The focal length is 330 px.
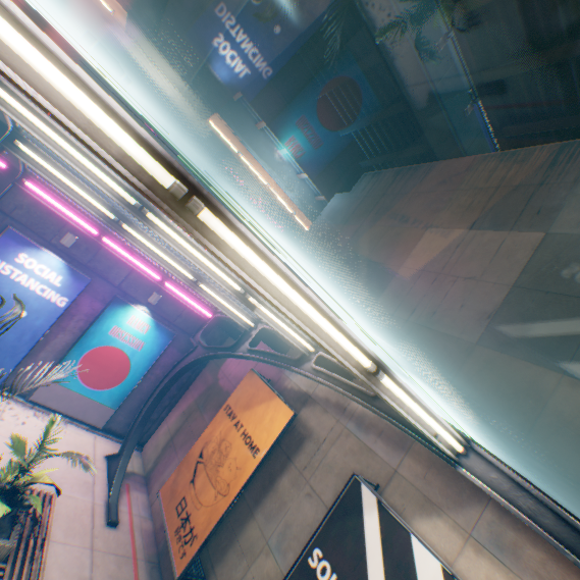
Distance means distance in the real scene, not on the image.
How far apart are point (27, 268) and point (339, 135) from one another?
12388 millimetres

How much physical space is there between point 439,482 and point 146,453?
1110cm

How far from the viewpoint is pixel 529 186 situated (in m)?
8.41

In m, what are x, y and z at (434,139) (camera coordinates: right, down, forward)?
(5.12, -5.35, 11.77)

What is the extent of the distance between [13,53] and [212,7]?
924 cm

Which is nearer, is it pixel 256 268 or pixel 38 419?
pixel 256 268

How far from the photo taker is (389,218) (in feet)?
37.5

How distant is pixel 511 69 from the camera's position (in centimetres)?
820

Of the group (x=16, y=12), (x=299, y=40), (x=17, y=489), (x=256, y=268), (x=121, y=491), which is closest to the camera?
(x=16, y=12)

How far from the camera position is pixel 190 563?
707cm

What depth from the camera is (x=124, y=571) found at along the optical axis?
7.76 metres

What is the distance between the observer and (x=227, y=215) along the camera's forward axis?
213 centimetres

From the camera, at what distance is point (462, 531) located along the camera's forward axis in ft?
16.9

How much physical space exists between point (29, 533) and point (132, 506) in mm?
3887

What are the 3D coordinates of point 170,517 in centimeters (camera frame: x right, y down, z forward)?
(-308, 586, 827)

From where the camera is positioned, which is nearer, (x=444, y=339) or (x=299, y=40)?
(x=444, y=339)

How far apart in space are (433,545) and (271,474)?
158 inches

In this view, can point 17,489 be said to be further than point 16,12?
Yes

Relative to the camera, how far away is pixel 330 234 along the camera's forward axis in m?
13.4

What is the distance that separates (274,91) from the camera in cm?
1206

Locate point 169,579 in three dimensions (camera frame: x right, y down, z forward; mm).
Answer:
(-3084, 7404, 8190)

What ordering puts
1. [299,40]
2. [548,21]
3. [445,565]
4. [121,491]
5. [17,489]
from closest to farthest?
[445,565] → [17,489] → [548,21] → [121,491] → [299,40]

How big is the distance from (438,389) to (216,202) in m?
6.39
